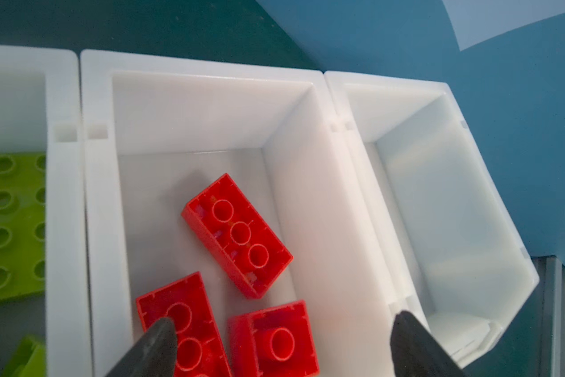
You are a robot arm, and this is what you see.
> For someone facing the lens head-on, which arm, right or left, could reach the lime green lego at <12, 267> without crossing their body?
right
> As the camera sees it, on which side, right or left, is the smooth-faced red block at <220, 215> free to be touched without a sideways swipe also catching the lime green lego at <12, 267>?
right
